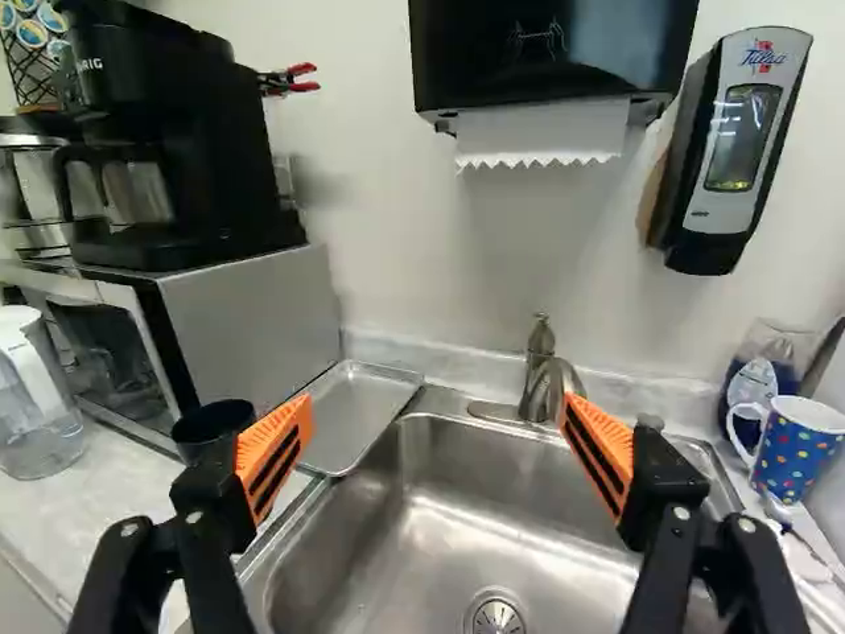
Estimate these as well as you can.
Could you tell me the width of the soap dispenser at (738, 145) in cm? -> That'd be about 14.2 centimeters.
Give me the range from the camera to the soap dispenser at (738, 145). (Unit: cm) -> 39.5 centimeters from the camera.
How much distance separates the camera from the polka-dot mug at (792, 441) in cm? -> It's 42.5 centimeters away.
